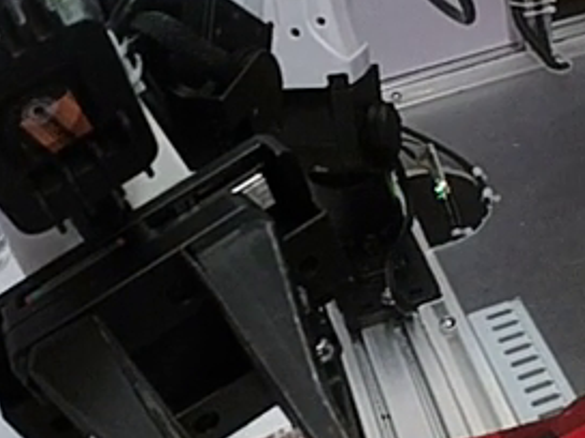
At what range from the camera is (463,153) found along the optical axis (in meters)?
0.616

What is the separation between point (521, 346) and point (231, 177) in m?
0.320

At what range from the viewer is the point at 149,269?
0.549 feet

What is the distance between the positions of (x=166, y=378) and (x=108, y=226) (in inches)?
1.69

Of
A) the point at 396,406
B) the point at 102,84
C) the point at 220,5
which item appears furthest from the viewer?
the point at 396,406

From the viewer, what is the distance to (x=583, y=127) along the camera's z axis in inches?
23.73

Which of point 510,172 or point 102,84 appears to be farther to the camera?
point 510,172

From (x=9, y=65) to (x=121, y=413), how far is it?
0.248 feet

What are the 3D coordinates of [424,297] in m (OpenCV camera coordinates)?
(0.091, 0.055, 0.496)

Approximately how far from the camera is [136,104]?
0.455 ft

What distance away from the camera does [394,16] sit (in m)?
0.698

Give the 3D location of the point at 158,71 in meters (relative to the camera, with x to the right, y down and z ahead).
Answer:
(-0.050, -0.054, 0.263)

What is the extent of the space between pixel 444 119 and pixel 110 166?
0.551 meters

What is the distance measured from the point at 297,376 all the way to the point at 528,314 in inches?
14.10

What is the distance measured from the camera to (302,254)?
20.0cm

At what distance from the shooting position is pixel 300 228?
0.645ft

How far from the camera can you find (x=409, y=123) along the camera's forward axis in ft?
2.203

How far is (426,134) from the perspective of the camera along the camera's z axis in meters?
0.648

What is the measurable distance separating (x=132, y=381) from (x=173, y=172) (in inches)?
2.42

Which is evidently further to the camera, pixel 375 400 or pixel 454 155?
pixel 454 155

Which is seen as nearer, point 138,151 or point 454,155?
point 138,151

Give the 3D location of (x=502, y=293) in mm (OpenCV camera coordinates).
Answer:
(144, 53, 488)

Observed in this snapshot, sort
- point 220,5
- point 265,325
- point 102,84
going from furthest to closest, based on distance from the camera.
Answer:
point 220,5, point 265,325, point 102,84
